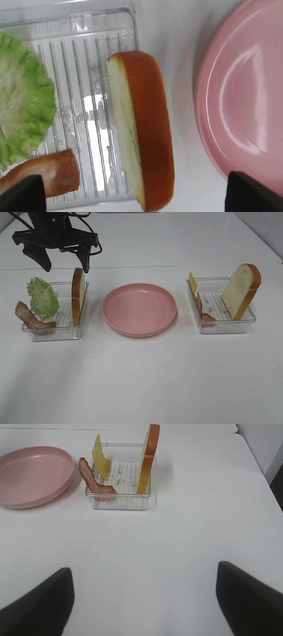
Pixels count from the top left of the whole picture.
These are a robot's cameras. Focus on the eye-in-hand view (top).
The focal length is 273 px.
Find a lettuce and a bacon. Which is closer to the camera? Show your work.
Lettuce: at (0, 121), depth ≈ 23.6 cm
Bacon: at (48, 176), depth ≈ 28.0 cm
Depths: 23.6 < 28.0
Closer to the camera: lettuce
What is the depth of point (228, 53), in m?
0.262
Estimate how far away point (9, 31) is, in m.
0.231
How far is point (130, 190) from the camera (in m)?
0.288
